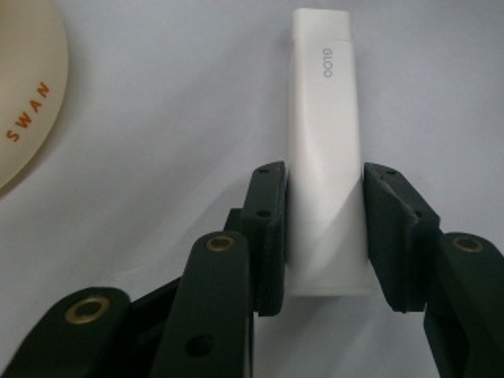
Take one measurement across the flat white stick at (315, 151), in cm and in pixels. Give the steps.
Actual size ≈ 2.0 cm
Edge pixels: (288, 152), (359, 151)
Size in the image = sqrt((359 - 288)^2 + (152 - 151)^2) = 71 px
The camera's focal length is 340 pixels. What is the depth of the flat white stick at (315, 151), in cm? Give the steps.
Depth = focal length * actual size / size in the image = 340 * 2.0 / 71 = 9.6 cm
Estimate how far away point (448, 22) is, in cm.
13.9
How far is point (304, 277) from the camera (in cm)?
8.6
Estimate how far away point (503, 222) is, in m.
0.119
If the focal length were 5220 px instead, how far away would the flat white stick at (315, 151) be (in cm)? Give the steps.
Depth = focal length * actual size / size in the image = 5220 * 2.0 / 71 = 147.0 cm
